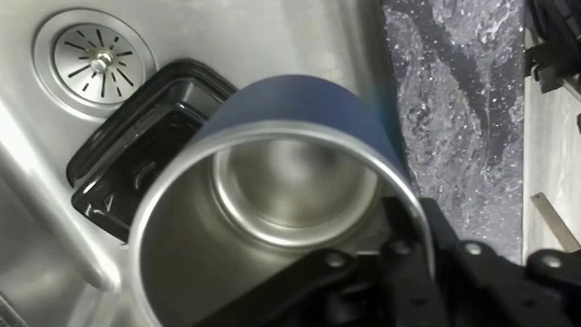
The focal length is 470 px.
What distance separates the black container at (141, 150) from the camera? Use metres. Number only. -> 0.469
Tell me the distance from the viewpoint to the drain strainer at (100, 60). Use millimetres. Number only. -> 458
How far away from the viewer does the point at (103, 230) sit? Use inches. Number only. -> 22.7
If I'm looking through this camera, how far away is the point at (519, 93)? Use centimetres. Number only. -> 30.6
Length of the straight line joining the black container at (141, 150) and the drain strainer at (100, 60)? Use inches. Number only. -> 3.6
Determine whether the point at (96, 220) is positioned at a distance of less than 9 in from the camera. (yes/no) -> No.
